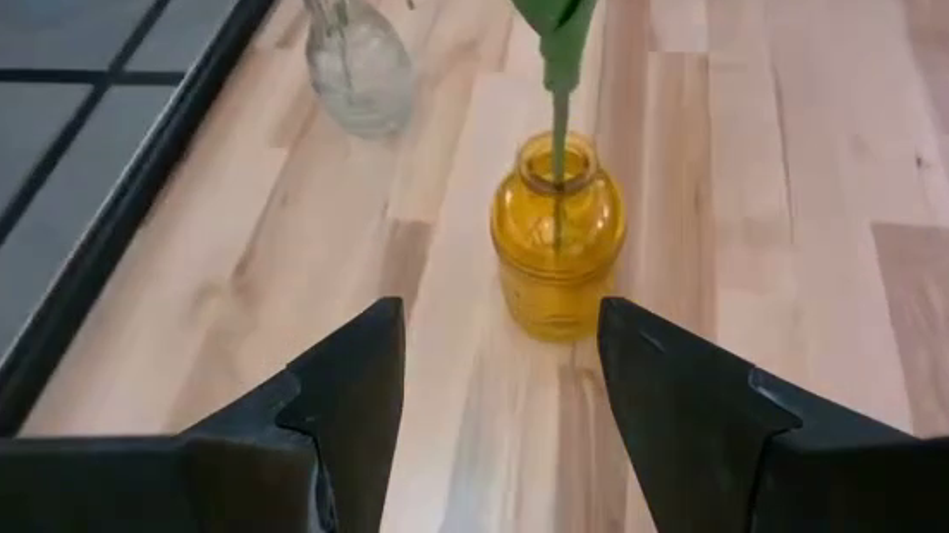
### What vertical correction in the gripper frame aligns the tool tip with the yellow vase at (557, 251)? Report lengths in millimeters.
down by 39 mm

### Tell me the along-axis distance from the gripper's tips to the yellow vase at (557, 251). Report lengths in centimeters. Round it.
13 cm

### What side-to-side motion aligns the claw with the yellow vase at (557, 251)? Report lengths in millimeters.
right by 37 mm

